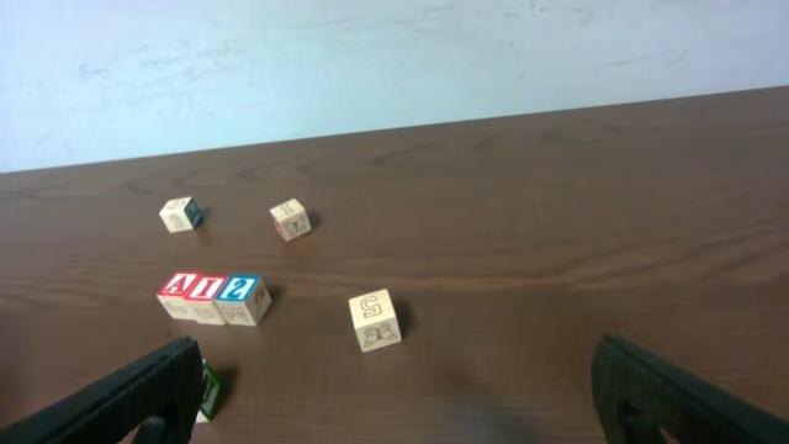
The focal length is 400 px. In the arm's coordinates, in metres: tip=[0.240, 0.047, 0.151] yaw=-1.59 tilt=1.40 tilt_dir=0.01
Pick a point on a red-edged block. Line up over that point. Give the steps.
Red-edged block: pixel (201, 297)
Going straight down, the gripper lands: below the image
Error right in the image: about -0.182 m
Error up in the image: about 0.177 m
Image right, in the arm's axes = (cos(yaw), sin(yaw)) = (cos(-1.59), sin(-1.59)) = (-0.019, -1.000)
Image up, in the arm's axes = (-sin(yaw), cos(yaw)) = (1.000, -0.019)
Move = error right * image right + error up * image up = -0.182 * (-0.019, -1.000) + 0.177 * (1.000, -0.019) = (0.180, 0.179) m
Target = tip + move = (0.240, 0.047) + (0.180, 0.179) = (0.420, 0.226) m
Distance to move = sqrt(0.180^2 + 0.179^2) = 0.254 m
Lined up before the move (within 0.02 m)? 0.254 >= 0.02, so no
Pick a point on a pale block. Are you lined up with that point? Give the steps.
Pale block: pixel (289, 213)
Going straight down, the gripper lands: below the image
Error right in the image: about -0.131 m
Error up in the image: about 0.286 m
Image right, in the arm's axes = (cos(yaw), sin(yaw)) = (cos(-1.59), sin(-1.59)) = (-0.019, -1.000)
Image up, in the arm's axes = (-sin(yaw), cos(yaw)) = (1.000, -0.019)
Move = error right * image right + error up * image up = -0.131 * (-0.019, -1.000) + 0.286 * (1.000, -0.019) = (0.288, 0.126) m
Target = tip + move = (0.240, 0.047) + (0.288, 0.126) = (0.528, 0.173) m
Distance to move = sqrt(0.288^2 + 0.126^2) = 0.314 m
Lined up (within 0.02 m)? 0.314 >= 0.02, so no
